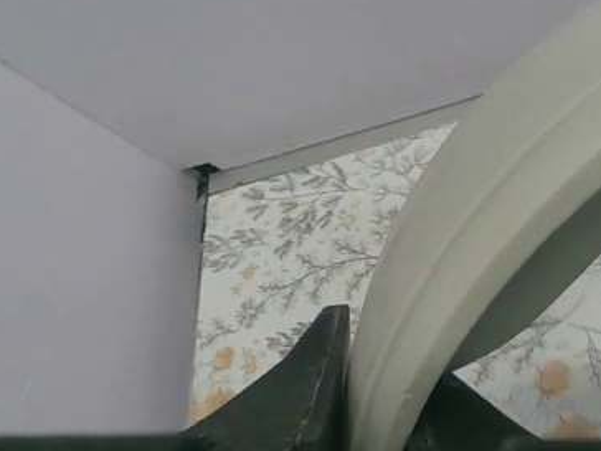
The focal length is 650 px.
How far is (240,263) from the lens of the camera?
53.8 centimetres

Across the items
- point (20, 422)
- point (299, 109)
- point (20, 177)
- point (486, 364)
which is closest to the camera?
point (486, 364)

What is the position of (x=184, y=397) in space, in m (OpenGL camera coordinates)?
(-0.093, -0.139, -0.531)

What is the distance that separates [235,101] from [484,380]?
11.31 inches

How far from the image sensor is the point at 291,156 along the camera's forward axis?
0.57 meters

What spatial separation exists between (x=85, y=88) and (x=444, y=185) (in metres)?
0.47

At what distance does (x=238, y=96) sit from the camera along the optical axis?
1.702 feet

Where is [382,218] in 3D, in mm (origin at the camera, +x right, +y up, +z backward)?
(61, 5, -478)

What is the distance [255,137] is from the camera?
1.861 ft

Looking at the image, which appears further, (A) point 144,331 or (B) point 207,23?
(A) point 144,331

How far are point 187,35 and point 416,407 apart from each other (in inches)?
16.47

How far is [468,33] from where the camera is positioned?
0.44 meters

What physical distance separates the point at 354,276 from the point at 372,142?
4.58 inches

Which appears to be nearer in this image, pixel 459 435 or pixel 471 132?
pixel 459 435

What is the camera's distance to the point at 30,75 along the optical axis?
505 mm

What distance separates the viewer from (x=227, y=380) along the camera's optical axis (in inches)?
19.68

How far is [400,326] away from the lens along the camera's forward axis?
8.8cm

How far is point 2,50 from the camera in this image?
0.48 meters

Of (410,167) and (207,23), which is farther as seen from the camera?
(410,167)

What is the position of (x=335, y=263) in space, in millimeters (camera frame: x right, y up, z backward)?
(27, -29, -485)

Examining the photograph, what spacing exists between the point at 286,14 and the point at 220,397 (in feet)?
0.93

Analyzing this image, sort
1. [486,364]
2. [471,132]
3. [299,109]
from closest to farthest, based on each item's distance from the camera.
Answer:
[471,132] → [486,364] → [299,109]

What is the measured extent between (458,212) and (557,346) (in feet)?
1.06
